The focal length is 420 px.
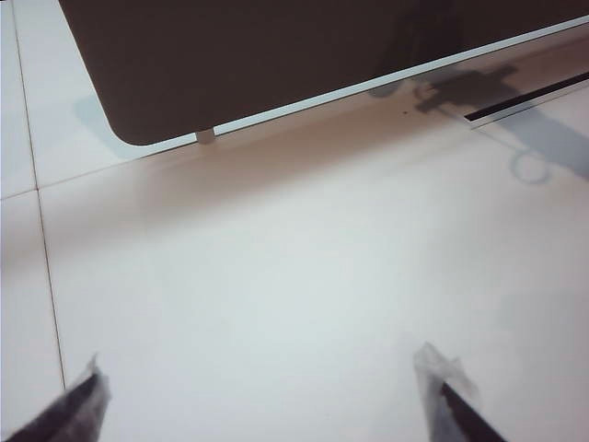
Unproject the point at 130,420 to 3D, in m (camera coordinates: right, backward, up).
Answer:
(-0.124, -0.302, -0.142)

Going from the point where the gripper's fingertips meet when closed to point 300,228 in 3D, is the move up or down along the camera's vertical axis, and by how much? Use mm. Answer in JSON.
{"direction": "up", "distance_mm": 31}

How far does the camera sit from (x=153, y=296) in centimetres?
37.5

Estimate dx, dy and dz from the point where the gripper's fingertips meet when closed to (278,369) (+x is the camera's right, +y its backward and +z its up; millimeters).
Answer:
(-9, -229, -76)

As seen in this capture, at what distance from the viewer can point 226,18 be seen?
0.44 metres

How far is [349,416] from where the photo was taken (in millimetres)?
299

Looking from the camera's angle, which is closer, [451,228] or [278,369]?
[278,369]

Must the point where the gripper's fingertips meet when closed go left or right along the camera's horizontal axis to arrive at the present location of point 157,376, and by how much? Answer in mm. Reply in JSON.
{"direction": "left", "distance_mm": 102}

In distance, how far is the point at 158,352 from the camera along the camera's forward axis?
338 mm

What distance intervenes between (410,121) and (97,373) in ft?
1.50

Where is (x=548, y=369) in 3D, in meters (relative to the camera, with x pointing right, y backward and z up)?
(0.187, -0.319, -0.112)

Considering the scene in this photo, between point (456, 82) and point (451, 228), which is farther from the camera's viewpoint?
point (456, 82)

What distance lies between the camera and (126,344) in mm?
343

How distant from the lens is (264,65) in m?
0.49

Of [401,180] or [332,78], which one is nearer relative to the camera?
[401,180]

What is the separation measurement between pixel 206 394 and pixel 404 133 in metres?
0.39

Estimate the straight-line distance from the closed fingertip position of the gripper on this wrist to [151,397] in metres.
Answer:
0.26

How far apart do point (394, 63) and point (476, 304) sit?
1.216ft

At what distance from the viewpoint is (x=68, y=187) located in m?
0.48

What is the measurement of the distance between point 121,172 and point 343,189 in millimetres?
264

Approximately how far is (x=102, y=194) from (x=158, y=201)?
0.07 m

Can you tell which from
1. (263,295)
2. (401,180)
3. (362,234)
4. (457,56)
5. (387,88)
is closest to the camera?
(263,295)

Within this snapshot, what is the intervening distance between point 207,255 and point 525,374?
0.943 ft

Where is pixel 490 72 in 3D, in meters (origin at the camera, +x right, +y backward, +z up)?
(0.288, -0.641, 0.229)

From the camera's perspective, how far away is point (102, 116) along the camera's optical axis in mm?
584

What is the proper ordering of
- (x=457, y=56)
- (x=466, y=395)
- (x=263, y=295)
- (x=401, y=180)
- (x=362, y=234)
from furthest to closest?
1. (x=457, y=56)
2. (x=401, y=180)
3. (x=362, y=234)
4. (x=263, y=295)
5. (x=466, y=395)

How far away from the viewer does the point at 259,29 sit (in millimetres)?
463
